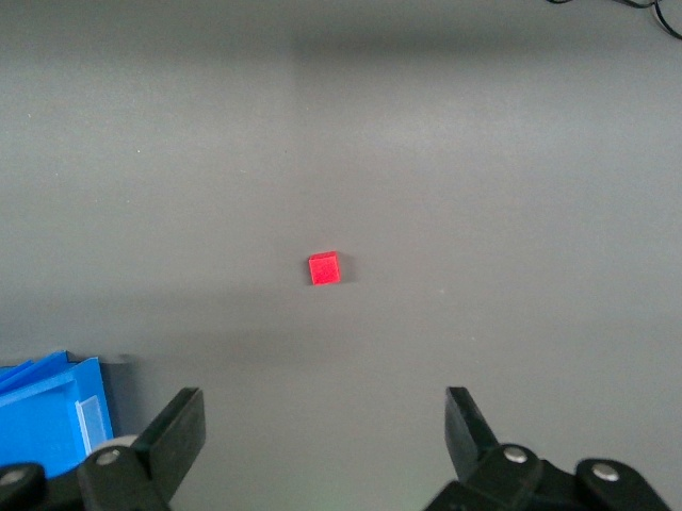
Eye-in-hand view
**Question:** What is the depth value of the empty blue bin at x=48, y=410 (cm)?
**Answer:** Roughly 61.8 centimetres.

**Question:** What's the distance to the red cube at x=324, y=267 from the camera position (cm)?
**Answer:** 55.5 centimetres or so.

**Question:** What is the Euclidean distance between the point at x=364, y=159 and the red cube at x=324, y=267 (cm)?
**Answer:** Best guess: 15.5 centimetres.

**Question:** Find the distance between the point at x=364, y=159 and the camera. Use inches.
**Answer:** I'd estimate 21.7 inches.

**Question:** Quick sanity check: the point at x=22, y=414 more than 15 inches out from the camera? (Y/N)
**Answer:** Y

